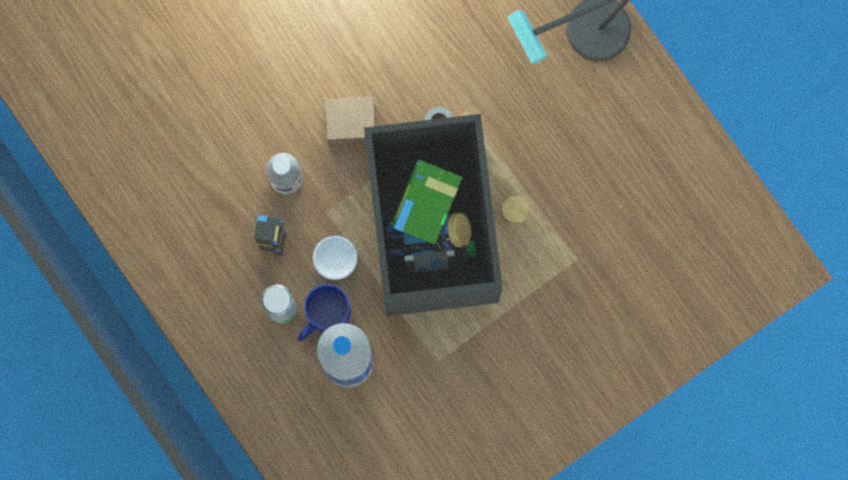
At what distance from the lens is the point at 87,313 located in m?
4.05

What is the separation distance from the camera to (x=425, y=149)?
4.26m

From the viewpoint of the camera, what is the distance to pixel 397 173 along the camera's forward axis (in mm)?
4255

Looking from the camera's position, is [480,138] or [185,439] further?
[185,439]

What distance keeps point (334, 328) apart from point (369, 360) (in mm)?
99

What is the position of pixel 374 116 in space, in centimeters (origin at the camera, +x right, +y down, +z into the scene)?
(-8.8, -22.0, 424.7)

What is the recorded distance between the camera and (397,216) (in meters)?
4.04

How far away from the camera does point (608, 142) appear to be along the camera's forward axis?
4.26 m

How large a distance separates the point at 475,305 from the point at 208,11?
71.7 cm

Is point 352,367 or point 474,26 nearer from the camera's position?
point 352,367

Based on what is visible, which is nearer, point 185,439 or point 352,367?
point 352,367

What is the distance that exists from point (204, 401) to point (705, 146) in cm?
140.0

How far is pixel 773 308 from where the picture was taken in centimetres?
422.2

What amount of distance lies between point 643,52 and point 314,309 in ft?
2.46

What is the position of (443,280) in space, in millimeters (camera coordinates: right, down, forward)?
(35, 72, 4227)

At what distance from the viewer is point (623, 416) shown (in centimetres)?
419.6

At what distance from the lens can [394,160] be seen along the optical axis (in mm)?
4258
